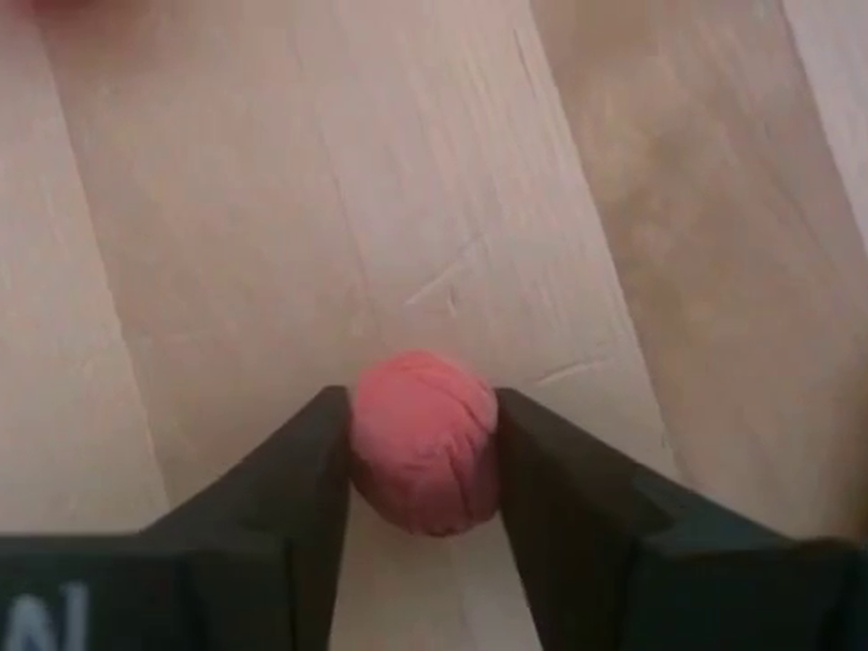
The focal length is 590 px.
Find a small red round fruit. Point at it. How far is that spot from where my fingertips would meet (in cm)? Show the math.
Where the fingertips would meet: at (426, 423), depth ≈ 10.9 cm
Small red round fruit: at (425, 440), depth ≈ 9.2 cm
Ahead = object depth − fingertip depth = 9.2 − 10.9 = -1.7 cm
Right of the fingertips ≈ -0.2 cm
Down from the fingertips ≈ 0.0 cm
Distance = √(ahead² + right² + down²) = √((-1.7)² + (-0.2)² + 0.0²) = 1.7 cm
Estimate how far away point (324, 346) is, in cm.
11.0
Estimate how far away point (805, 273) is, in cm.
11.0
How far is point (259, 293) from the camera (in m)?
0.110
